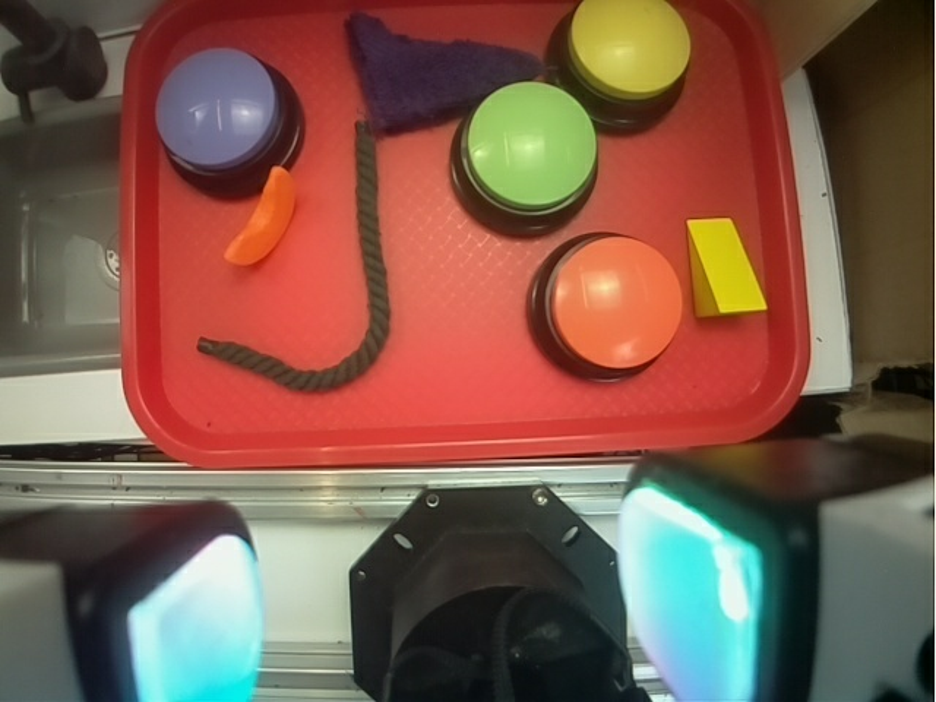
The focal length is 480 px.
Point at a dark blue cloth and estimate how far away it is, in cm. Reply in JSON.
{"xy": [430, 66], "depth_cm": 27.8}
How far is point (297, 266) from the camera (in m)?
0.281
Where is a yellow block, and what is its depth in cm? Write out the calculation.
Pixel: (726, 268)
Edges: (691, 269), (751, 264)
Size in pixels = sqrt((751 - 691)**2 + (269 - 264)**2) = 60 px
Real size ~ 3.7 cm
Depth = focal length * real size / size in pixels = 480 * 3.7 / 60 = 29.6 cm
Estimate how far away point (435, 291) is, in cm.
28.5
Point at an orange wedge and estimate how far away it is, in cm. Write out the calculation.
Pixel: (262, 228)
Edges: (241, 265), (292, 176)
Size in pixels = sqrt((292 - 241)**2 + (265 - 176)**2) = 103 px
Real size ~ 5.7 cm
Depth = focal length * real size / size in pixels = 480 * 5.7 / 103 = 26.6 cm
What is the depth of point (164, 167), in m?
0.277
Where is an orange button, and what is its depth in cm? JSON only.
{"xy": [614, 302], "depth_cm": 25.4}
